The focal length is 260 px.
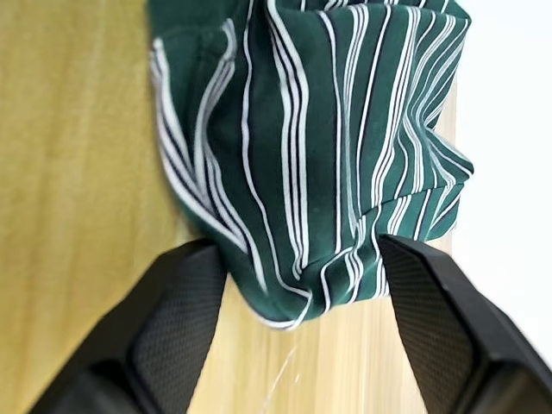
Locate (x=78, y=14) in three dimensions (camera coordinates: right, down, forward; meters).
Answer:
(-0.060, -0.063, 0.077)

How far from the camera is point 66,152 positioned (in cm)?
7.6

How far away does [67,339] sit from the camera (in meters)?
0.077

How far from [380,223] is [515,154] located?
632 mm

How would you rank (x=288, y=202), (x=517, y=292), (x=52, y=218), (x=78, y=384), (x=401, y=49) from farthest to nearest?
(x=517, y=292) → (x=401, y=49) → (x=288, y=202) → (x=52, y=218) → (x=78, y=384)

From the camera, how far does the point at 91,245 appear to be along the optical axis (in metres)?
0.080

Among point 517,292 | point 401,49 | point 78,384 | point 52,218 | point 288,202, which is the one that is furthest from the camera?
point 517,292

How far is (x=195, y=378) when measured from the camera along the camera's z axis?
0.075 meters

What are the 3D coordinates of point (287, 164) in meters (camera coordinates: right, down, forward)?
(0.003, -0.023, 0.106)

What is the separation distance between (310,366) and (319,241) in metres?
0.101

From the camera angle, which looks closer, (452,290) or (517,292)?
(452,290)

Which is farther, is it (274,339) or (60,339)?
(274,339)

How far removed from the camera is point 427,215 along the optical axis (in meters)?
0.212

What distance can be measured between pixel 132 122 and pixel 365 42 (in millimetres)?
119

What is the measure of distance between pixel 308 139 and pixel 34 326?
4.31 inches

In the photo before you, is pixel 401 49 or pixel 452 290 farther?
pixel 401 49

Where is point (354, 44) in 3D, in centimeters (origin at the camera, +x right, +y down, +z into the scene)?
(3.7, -8.8, 13.0)

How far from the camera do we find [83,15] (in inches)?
3.07

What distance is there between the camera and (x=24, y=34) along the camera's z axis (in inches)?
2.68

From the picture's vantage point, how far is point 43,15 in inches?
2.78

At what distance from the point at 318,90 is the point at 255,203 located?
0.181 ft

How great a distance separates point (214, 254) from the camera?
0.086m

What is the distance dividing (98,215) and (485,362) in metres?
0.105
